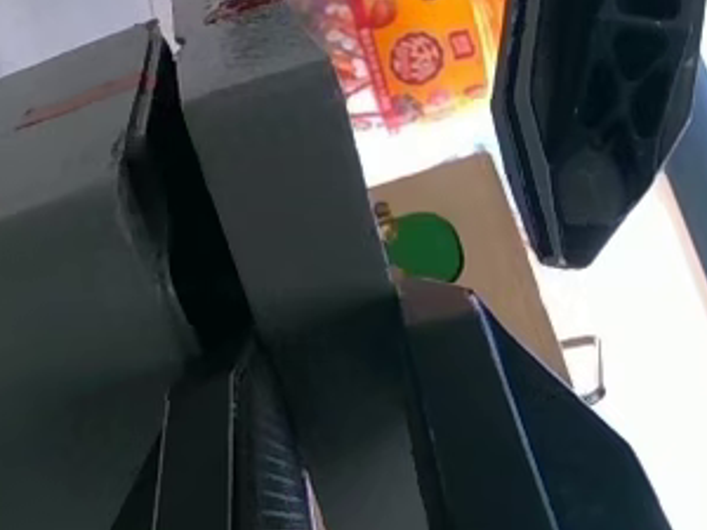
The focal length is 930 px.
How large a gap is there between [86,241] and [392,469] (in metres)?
0.043

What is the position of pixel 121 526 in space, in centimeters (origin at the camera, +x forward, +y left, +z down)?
(7.1, 1.8, 2.1)

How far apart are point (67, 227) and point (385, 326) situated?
3.4cm

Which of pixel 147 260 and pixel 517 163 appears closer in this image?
pixel 147 260

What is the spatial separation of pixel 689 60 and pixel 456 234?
1.128 feet

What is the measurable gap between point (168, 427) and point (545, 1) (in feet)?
0.311

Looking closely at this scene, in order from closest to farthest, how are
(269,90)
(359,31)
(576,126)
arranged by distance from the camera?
(269,90), (576,126), (359,31)

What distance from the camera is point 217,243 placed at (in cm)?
9.6

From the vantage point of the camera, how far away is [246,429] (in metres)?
0.079

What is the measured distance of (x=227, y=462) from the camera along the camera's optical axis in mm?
73

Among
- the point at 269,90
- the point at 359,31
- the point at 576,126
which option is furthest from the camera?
the point at 359,31

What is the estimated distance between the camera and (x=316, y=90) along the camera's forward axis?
8.6 centimetres

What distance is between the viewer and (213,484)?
0.232ft

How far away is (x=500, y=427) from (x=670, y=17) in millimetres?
91

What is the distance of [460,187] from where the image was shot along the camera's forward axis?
0.494 m

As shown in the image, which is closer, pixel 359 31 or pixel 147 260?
pixel 147 260

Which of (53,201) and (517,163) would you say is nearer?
(53,201)

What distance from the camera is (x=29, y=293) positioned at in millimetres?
90

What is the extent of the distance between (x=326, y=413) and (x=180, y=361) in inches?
0.73

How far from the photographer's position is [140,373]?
0.091 metres

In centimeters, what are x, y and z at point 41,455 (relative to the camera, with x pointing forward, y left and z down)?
(9.8, 3.4, 2.1)

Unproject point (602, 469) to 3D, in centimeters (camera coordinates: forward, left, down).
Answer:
(6.9, -1.7, 1.5)

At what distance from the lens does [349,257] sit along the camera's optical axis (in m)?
0.093
